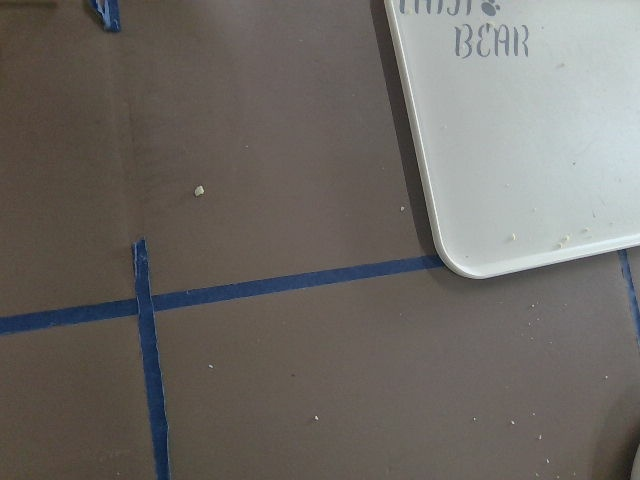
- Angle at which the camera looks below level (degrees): 69
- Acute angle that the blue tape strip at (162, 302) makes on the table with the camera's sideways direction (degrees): 9
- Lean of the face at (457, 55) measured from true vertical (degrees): 90
